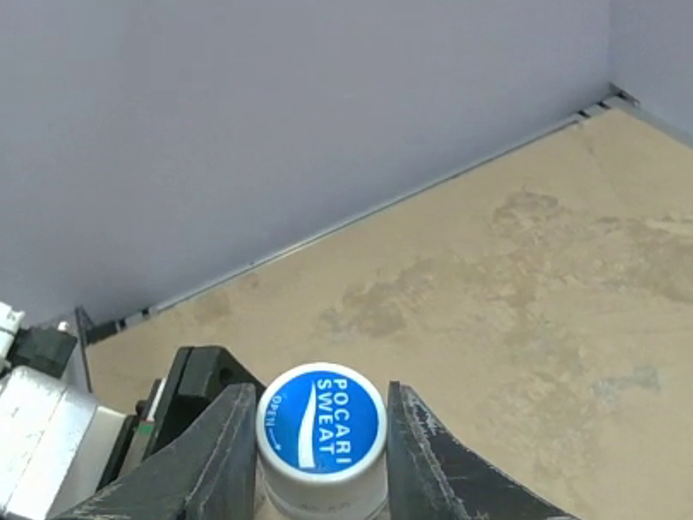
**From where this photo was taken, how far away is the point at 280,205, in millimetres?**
819

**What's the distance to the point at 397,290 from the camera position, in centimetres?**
70

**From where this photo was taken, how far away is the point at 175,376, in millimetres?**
227

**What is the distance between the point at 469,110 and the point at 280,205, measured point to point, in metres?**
0.26

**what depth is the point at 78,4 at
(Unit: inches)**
25

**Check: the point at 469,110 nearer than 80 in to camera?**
Yes

